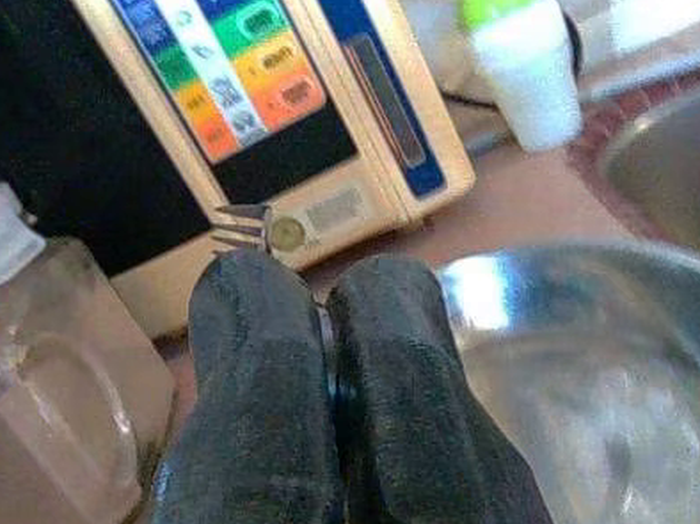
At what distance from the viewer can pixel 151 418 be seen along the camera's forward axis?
1.021 ft

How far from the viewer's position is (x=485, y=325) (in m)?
0.275

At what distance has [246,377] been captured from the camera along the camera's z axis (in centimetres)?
6.7

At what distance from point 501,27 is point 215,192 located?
0.581 ft

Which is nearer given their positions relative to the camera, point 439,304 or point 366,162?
point 439,304

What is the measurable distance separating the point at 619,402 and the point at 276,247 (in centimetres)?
19.3

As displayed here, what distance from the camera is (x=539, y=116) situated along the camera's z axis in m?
0.418

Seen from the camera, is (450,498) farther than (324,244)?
No

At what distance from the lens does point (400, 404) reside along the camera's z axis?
0.067 meters

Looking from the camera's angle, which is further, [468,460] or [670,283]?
[670,283]

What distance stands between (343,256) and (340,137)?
0.070 metres

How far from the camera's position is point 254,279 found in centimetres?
9.5

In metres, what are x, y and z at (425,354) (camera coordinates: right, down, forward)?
(0.008, 0.009, 0.074)

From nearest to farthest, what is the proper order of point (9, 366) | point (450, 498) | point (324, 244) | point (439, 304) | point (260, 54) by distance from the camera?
point (450, 498) → point (439, 304) → point (9, 366) → point (260, 54) → point (324, 244)

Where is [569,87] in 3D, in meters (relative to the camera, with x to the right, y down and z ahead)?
(0.123, -0.099, 0.421)

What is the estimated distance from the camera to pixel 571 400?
244mm

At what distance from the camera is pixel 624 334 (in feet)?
0.801

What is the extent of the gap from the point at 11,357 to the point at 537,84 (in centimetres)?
30.7

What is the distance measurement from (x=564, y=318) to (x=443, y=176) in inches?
5.08

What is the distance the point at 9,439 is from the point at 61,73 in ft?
0.588

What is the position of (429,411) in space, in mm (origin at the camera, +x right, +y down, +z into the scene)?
(7, 14, 66)

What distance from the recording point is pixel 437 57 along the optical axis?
0.493 meters

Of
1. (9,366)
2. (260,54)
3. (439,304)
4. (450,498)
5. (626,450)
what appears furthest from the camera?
(260,54)
